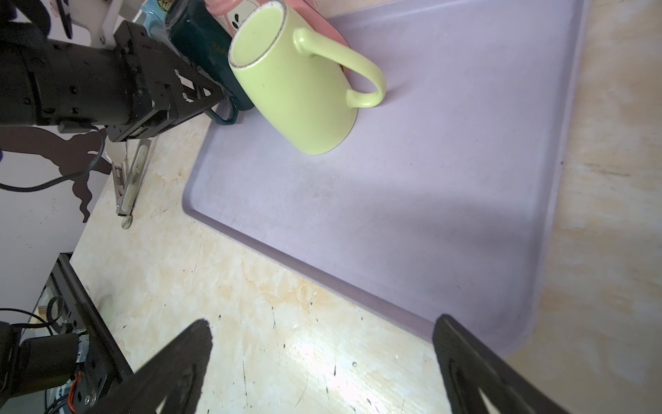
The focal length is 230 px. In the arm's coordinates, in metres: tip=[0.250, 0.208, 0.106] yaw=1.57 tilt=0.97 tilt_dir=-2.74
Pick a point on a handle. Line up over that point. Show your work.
Handle: pixel (311, 43)
Going straight down, the gripper lands at: (382, 321)
Error right in the image ~ -0.011 m
Error up in the image ~ 0.168 m
Image right, in the arm's axes = (cos(yaw), sin(yaw)) = (cos(1.57), sin(1.57)) = (0.001, 1.000)
Image up, in the arm's axes = (-sin(yaw), cos(yaw)) = (-1.000, 0.001)
Move = error right * image right + error up * image up = -0.011 * (0.001, 1.000) + 0.168 * (-1.000, 0.001) = (-0.168, -0.011) m
New position = tip + move = (0.250, 0.208) + (-0.168, -0.011) = (0.082, 0.197) m
Distance to move = sqrt((-0.168)**2 + (-0.011)**2) = 0.168 m
Lined up already (within 0.02 m)? 0.168 >= 0.02, so no
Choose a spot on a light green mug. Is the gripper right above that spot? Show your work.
Light green mug: pixel (283, 61)
Going straight down, the gripper lands at: (382, 321)
Error right in the image ~ -0.032 m
Error up in the image ~ 0.160 m
Image right, in the arm's axes = (cos(yaw), sin(yaw)) = (cos(1.57), sin(1.57)) = (0.001, 1.000)
Image up, in the arm's axes = (-sin(yaw), cos(yaw)) = (-1.000, 0.001)
Move = error right * image right + error up * image up = -0.032 * (0.001, 1.000) + 0.160 * (-1.000, 0.001) = (-0.160, -0.032) m
New position = tip + move = (0.250, 0.208) + (-0.160, -0.032) = (0.090, 0.176) m
Distance to move = sqrt((-0.160)**2 + (-0.032)**2) = 0.163 m
Lined up (within 0.02 m)? 0.163 >= 0.02, so no
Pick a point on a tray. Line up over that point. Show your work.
Tray: pixel (412, 217)
Going straight down, the gripper lands at: (382, 321)
Error right in the image ~ 0.028 m
Error up in the image ~ 0.069 m
Image right, in the arm's axes = (cos(yaw), sin(yaw)) = (cos(1.57), sin(1.57)) = (0.001, 1.000)
Image up, in the arm's axes = (-sin(yaw), cos(yaw)) = (-1.000, 0.001)
Move = error right * image right + error up * image up = 0.028 * (0.001, 1.000) + 0.069 * (-1.000, 0.001) = (-0.069, 0.028) m
New position = tip + move = (0.250, 0.208) + (-0.069, 0.028) = (0.181, 0.236) m
Distance to move = sqrt((-0.069)**2 + 0.028**2) = 0.074 m
Lined up already (within 0.02 m)? 0.074 >= 0.02, so no
